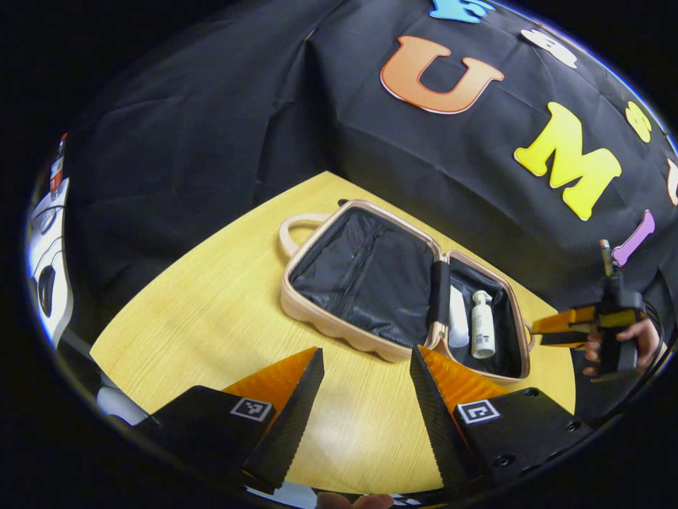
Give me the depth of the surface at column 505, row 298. Approx. 16 inches.
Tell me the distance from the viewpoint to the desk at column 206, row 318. Approx. 9 inches.
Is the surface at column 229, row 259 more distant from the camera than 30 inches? No.
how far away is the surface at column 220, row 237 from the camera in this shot Approx. 12 inches.
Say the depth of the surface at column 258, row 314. Approx. 10 inches.
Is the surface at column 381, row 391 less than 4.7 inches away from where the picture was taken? No.
